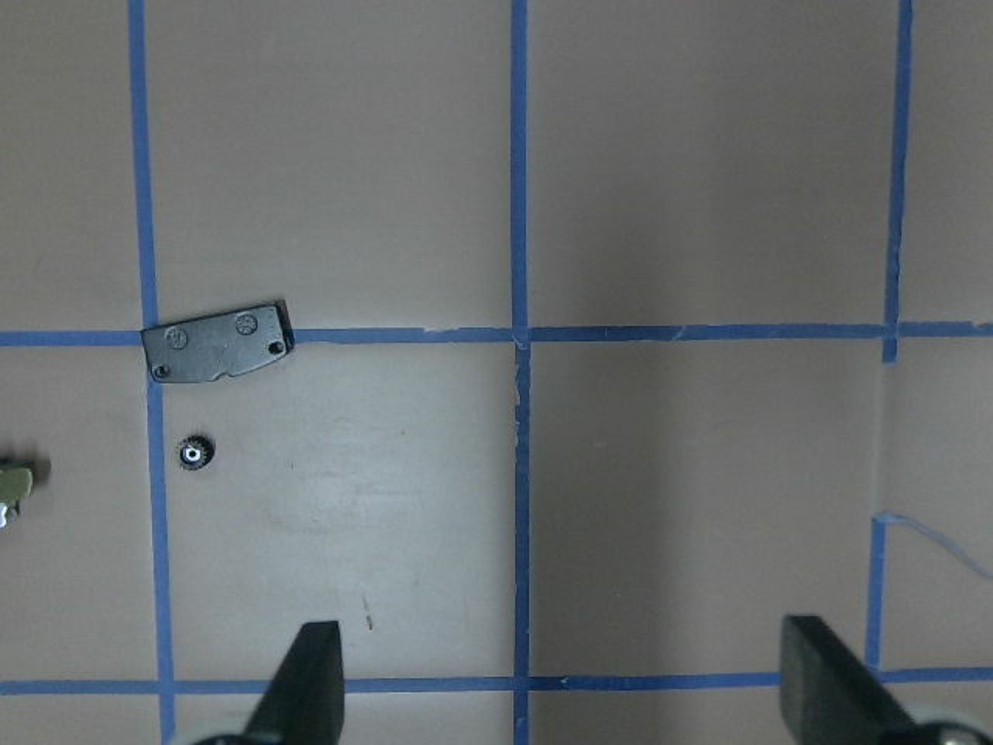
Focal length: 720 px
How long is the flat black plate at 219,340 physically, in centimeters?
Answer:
9.3
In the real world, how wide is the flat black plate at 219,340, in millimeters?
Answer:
40
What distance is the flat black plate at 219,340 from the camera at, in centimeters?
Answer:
45.7
